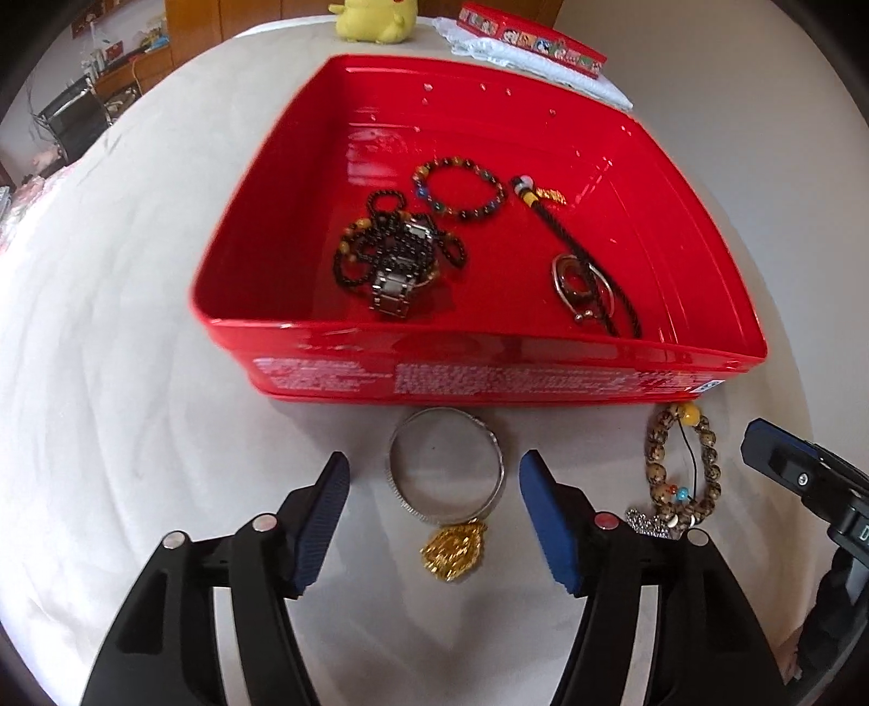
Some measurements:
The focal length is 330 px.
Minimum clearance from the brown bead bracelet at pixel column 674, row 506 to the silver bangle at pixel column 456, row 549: 8 cm
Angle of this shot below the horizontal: 64 degrees
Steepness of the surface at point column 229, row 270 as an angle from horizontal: 87 degrees
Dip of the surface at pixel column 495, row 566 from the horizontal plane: 0 degrees
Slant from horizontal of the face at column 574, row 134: 87 degrees
